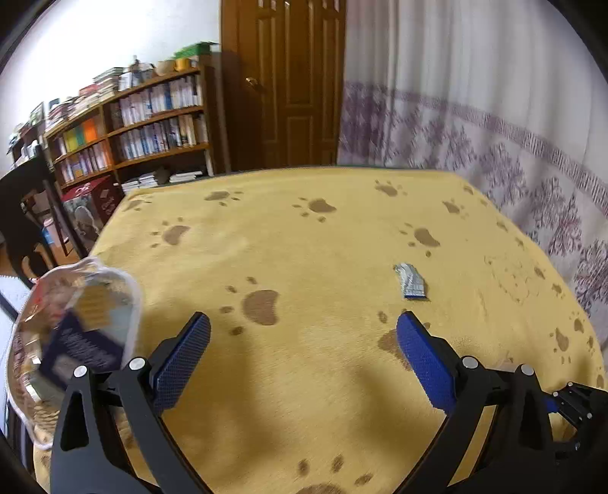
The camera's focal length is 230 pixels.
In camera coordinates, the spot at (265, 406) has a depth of 0.151m.
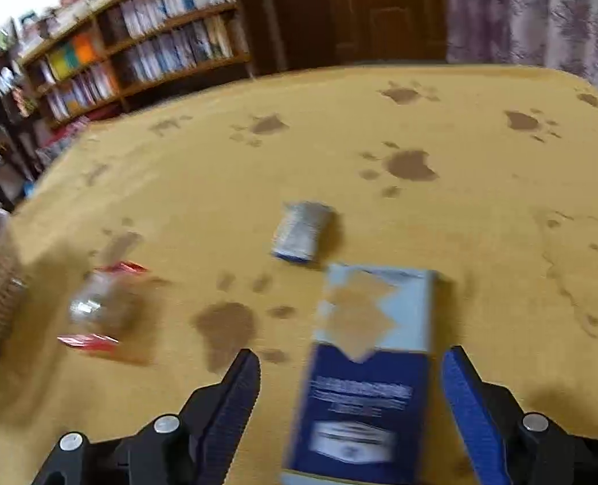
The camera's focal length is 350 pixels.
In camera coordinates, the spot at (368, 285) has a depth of 0.171m.
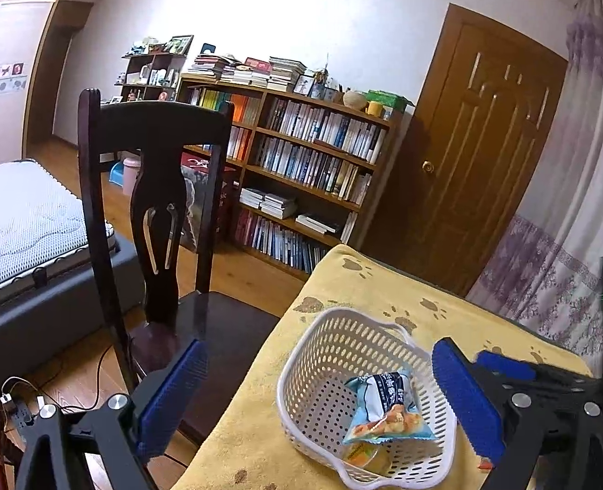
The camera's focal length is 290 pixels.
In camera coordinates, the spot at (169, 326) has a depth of 0.660m.
